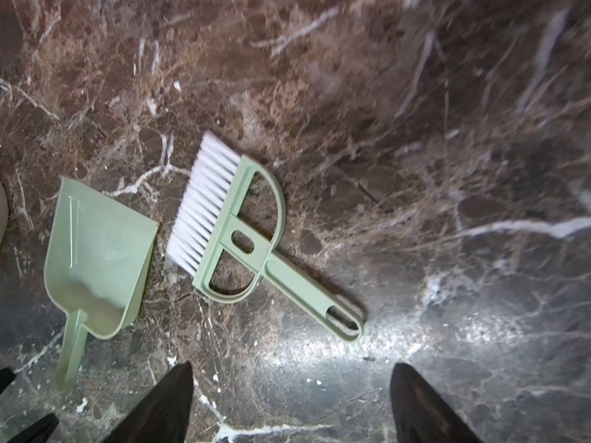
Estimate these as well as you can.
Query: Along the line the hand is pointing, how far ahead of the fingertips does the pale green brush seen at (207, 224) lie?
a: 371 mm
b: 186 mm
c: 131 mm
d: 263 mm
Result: c
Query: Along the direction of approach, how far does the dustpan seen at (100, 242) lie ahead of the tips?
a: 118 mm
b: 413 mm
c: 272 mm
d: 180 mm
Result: d
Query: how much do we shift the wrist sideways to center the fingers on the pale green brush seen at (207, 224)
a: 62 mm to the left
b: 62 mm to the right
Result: a
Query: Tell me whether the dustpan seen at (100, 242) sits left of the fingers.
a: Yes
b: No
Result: a
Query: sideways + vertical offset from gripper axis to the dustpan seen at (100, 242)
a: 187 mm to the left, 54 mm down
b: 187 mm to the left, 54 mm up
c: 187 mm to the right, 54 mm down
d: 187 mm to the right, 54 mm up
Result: a
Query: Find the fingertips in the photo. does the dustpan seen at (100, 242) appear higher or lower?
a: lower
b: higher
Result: b
